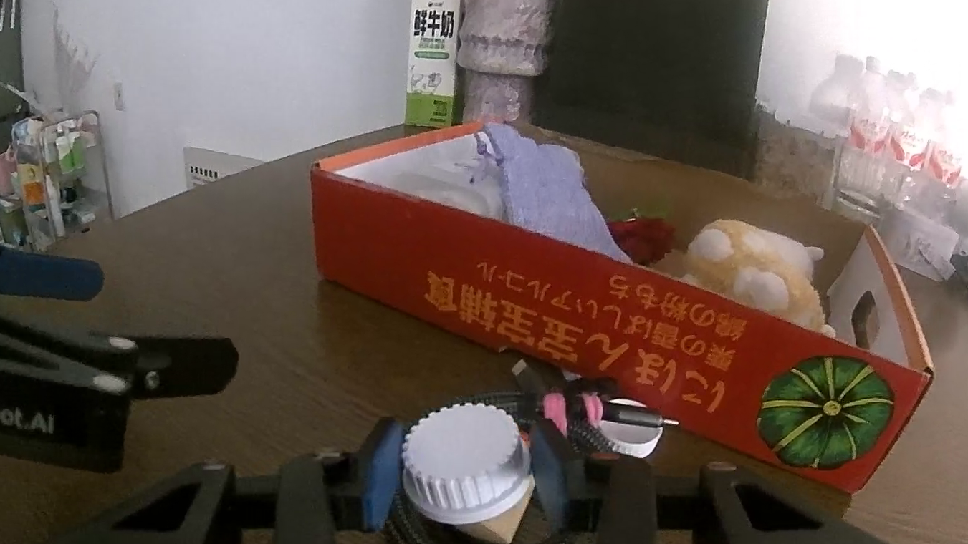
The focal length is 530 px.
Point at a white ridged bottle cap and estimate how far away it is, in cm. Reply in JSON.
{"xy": [463, 458], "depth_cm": 13.4}
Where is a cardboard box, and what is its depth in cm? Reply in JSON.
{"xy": [738, 374], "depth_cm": 20.1}
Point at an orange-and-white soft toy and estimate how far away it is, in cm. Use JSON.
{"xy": [758, 268], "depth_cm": 27.8}
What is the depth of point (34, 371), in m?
0.077
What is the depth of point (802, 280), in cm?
26.1
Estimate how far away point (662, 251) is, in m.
0.354
